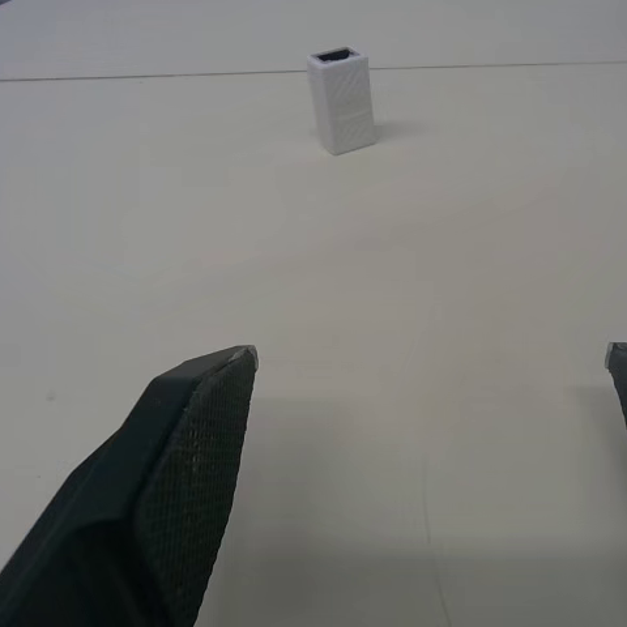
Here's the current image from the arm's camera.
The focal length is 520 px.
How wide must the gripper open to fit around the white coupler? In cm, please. 2.3
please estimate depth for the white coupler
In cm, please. 19.4
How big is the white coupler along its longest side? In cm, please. 3.7
